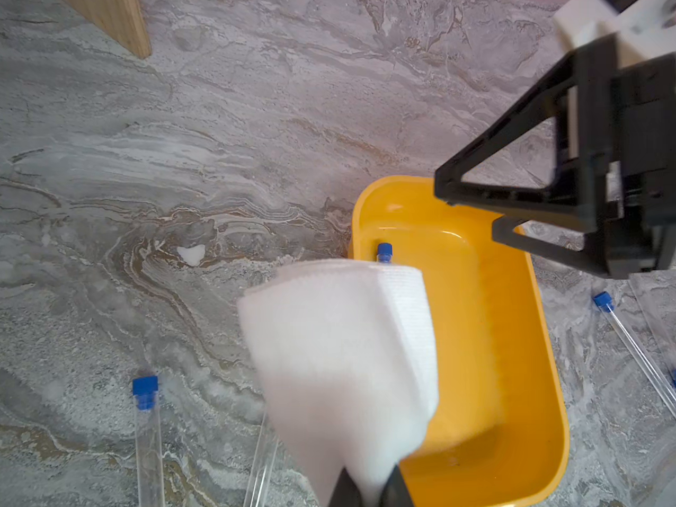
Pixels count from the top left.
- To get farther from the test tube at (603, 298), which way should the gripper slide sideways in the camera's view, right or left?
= left
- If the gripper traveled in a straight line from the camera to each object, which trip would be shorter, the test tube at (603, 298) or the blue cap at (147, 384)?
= the blue cap
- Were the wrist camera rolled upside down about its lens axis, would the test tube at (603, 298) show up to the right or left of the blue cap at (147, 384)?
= left
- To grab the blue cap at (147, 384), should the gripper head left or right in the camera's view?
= left
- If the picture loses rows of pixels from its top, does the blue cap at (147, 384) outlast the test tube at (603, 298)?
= yes
